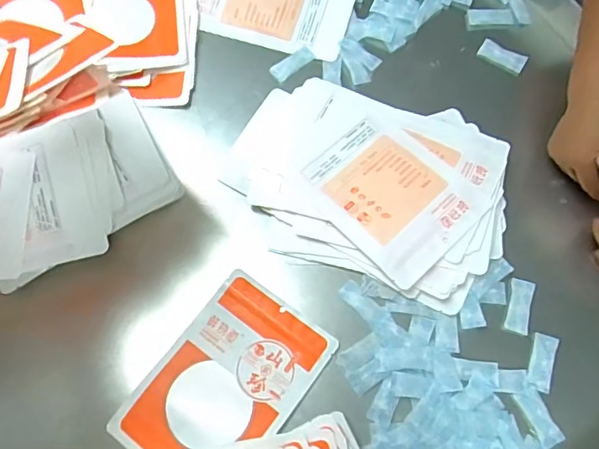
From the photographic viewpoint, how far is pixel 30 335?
2.076ft

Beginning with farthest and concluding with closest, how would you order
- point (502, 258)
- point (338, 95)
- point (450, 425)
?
point (338, 95), point (502, 258), point (450, 425)

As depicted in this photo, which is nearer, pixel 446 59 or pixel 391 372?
pixel 391 372

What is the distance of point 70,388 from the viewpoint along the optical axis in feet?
2.03

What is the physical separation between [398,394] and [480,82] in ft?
1.52

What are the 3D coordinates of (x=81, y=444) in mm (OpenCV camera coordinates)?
(-256, 259, 595)

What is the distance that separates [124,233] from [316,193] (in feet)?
0.83

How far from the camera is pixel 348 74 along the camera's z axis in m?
0.75

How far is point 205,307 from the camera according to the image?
643 millimetres

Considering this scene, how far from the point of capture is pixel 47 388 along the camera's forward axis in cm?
61.9

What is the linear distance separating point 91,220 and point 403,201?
1.294 feet

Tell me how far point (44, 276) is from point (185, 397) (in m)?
0.24

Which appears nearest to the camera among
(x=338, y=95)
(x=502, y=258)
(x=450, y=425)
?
(x=450, y=425)

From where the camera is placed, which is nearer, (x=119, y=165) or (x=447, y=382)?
(x=447, y=382)

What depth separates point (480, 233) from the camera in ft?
2.09

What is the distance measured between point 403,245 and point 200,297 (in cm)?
26.4

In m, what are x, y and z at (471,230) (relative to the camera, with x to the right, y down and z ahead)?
(0.216, 0.008, 0.635)

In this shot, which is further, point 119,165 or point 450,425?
point 119,165

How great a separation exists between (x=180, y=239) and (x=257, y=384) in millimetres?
209

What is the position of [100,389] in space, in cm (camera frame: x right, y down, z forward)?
(-24.2, 20.0, 61.5)

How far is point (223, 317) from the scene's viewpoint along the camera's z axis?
63.9cm

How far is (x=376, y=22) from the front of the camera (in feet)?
2.53

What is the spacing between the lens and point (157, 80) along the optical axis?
0.74 meters
